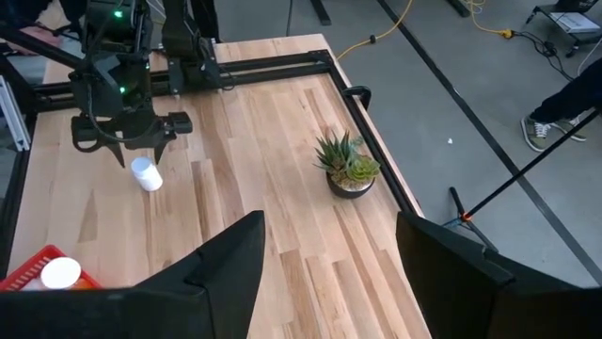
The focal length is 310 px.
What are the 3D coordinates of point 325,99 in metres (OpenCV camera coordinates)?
(0.052, -0.188, 0.818)

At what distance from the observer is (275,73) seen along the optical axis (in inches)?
33.18

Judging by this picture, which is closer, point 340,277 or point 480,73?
point 340,277

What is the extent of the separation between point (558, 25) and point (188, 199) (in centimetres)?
341.8

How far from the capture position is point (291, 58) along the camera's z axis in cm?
87.5

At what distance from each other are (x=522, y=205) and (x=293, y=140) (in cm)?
163.2

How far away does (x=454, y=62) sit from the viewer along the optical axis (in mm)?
2421

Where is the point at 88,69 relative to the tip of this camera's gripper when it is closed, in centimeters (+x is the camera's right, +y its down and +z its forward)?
(-28.7, -14.6, 27.7)

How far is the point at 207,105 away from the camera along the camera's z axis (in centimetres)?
76.4

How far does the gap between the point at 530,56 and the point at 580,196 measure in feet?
4.562

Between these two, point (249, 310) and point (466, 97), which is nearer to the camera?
point (249, 310)

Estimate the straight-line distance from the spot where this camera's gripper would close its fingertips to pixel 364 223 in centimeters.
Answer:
53.9

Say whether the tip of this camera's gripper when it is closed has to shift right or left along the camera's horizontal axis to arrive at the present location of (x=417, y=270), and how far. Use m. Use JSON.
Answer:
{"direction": "right", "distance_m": 0.022}

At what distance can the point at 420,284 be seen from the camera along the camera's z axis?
89mm

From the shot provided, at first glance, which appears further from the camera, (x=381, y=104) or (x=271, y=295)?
(x=381, y=104)

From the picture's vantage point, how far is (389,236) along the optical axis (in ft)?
2.029

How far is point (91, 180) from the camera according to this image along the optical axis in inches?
24.46

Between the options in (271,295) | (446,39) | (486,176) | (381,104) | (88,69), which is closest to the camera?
(88,69)

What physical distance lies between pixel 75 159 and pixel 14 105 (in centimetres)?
16.4

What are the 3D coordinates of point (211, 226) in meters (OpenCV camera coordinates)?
(-0.184, 0.109, 0.594)

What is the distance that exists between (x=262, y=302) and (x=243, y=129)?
0.394 meters

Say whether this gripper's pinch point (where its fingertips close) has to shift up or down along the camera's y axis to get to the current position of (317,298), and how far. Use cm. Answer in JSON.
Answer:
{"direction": "down", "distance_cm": 20.8}

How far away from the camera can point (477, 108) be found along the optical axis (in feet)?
7.043

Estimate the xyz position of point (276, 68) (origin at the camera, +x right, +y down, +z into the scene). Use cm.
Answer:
(-8.5, -28.6, 86.3)

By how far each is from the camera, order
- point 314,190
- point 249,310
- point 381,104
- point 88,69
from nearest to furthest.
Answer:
point 249,310 < point 88,69 < point 314,190 < point 381,104

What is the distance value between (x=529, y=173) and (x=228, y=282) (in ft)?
7.468

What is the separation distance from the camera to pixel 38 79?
2.481ft
